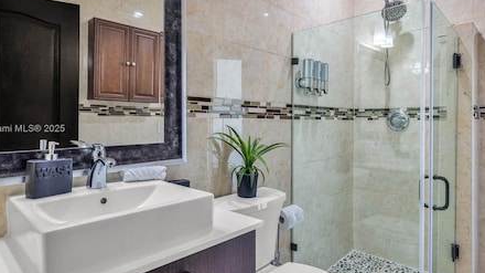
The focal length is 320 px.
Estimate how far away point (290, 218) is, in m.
1.829
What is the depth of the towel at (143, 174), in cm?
131.5
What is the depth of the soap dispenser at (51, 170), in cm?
102.6
